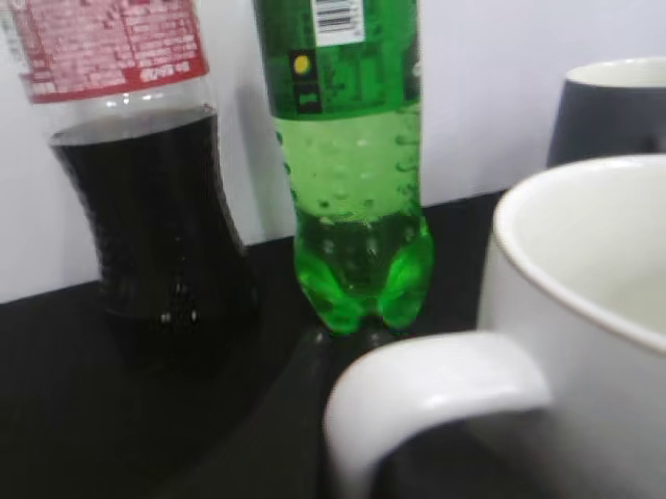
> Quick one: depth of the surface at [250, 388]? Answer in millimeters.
Its depth is about 195 millimeters.
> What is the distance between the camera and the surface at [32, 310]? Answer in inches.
Close to 10.8 inches.
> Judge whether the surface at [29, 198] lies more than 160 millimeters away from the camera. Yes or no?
Yes
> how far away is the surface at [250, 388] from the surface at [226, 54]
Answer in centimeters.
Roughly 17.0 centimeters.
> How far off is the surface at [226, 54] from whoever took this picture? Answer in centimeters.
Its depth is about 26.7 centimeters.
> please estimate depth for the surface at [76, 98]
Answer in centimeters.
Depth: 16.2 centimeters.
